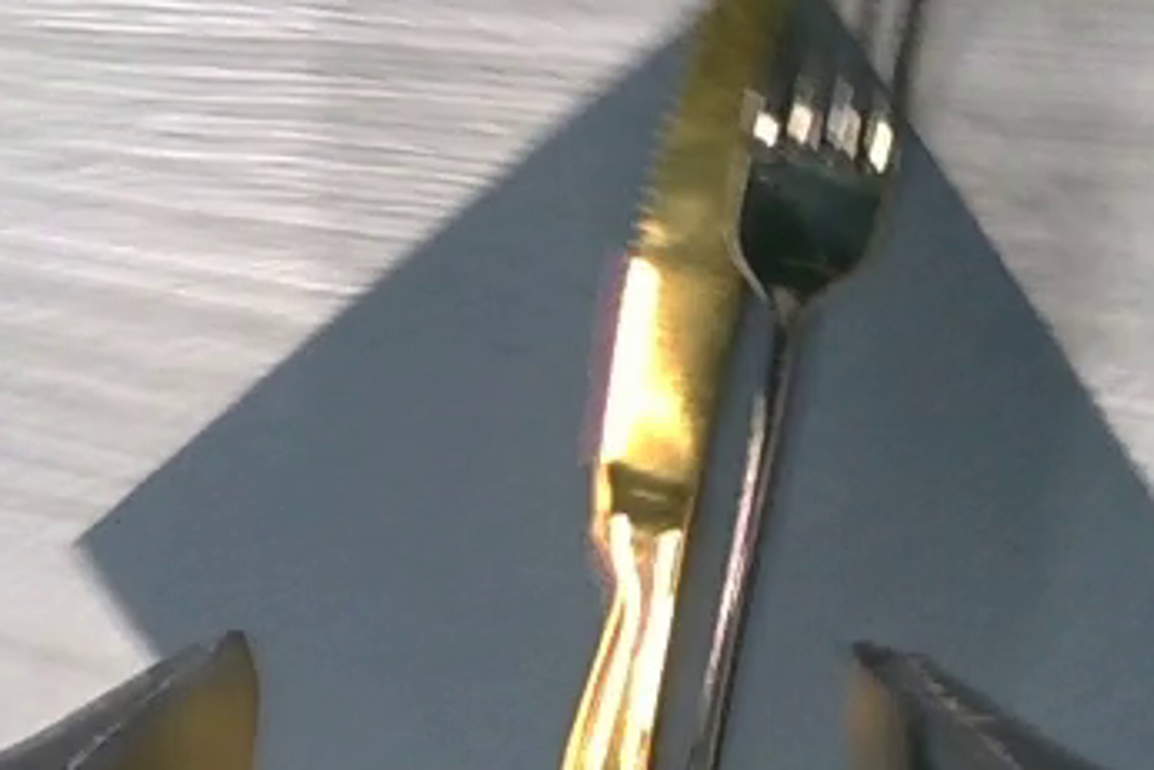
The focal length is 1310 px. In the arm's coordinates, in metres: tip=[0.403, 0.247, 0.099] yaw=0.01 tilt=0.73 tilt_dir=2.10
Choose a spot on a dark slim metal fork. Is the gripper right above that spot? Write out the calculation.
Dark slim metal fork: at (828, 121)
Going straight down, the gripper lands at: (769, 508)
Offset right in the picture: about 0.009 m
Offset up in the picture: about 0.064 m
Picture right, in the arm's axes = (cos(yaw), sin(yaw)) = (cos(0.01), sin(0.01)) = (1.000, 0.010)
Picture up, in the arm's axes = (-sin(yaw), cos(yaw)) = (-0.010, 1.000)
Move = offset right * picture right + offset up * picture up = 0.009 * (1.000, 0.010) + 0.064 * (-0.010, 1.000) = (0.008, 0.064) m
Goal = tip + move = (0.403, 0.247) + (0.008, 0.064) = (0.411, 0.311) m
Distance to move = sqrt(0.008^2 + 0.064^2) = 0.064 m
Lined up (within 0.02 m)? 0.064 >= 0.02, so no
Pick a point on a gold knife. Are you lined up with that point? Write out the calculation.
Gold knife: at (682, 291)
Going straight down, the gripper lands at: (769, 508)
Offset right in the picture: about -0.015 m
Offset up in the picture: about 0.037 m
Picture right, in the arm's axes = (cos(yaw), sin(yaw)) = (cos(0.01), sin(0.01)) = (1.000, 0.010)
Picture up, in the arm's axes = (-sin(yaw), cos(yaw)) = (-0.010, 1.000)
Move = offset right * picture right + offset up * picture up = -0.015 * (1.000, 0.010) + 0.037 * (-0.010, 1.000) = (-0.015, 0.037) m
Goal = tip + move = (0.403, 0.247) + (-0.015, 0.037) = (0.388, 0.284) m
Distance to move = sqrt((-0.015)^2 + 0.037^2) = 0.040 m
Lined up (within 0.02 m)? 0.040 >= 0.02, so no
